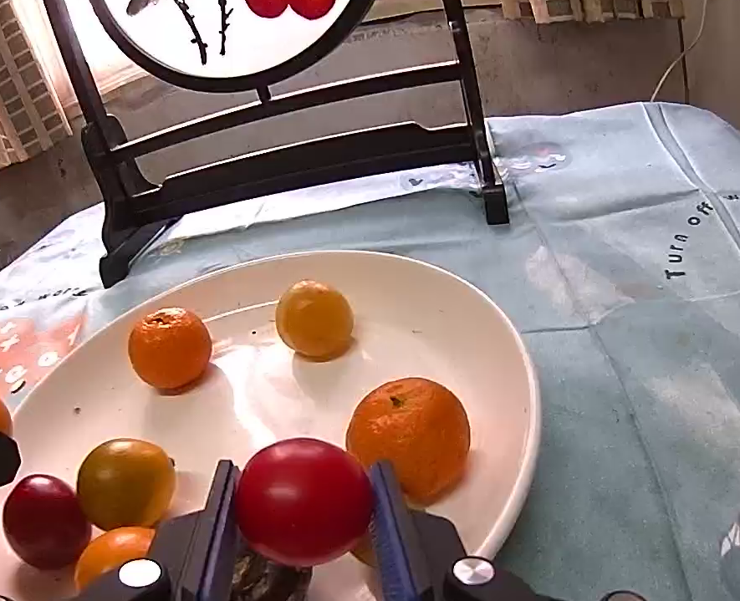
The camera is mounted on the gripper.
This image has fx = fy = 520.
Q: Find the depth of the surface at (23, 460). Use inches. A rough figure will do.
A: 8 inches.
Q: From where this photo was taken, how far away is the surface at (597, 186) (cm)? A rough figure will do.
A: Estimated at 37 centimetres.
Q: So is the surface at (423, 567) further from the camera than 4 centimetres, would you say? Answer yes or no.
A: Yes
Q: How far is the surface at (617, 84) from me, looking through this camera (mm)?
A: Around 895 millimetres.
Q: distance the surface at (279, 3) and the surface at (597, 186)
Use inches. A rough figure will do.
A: It's about 11 inches.
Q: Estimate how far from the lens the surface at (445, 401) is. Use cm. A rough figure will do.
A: The surface at (445, 401) sits about 17 centimetres away.
